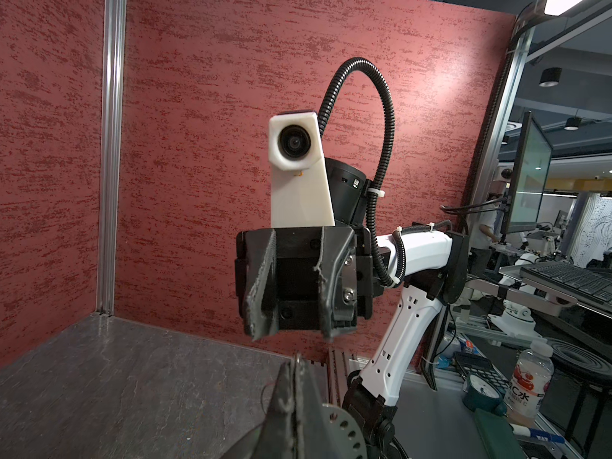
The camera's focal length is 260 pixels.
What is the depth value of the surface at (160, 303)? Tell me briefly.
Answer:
The distance from the camera to the surface at (160, 303) is 813 mm.
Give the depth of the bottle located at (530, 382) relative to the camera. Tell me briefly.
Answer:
The bottle located at (530, 382) has a depth from the camera of 667 mm.
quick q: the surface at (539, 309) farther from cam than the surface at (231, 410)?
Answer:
yes
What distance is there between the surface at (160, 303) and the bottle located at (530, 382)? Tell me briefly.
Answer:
Straight-line distance, the surface at (160, 303) to the bottle located at (530, 382): 1045 mm.
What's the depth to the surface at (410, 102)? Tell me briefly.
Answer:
The surface at (410, 102) is at a depth of 690 mm.
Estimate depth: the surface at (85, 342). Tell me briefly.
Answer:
The surface at (85, 342) appears at a camera distance of 632 mm.
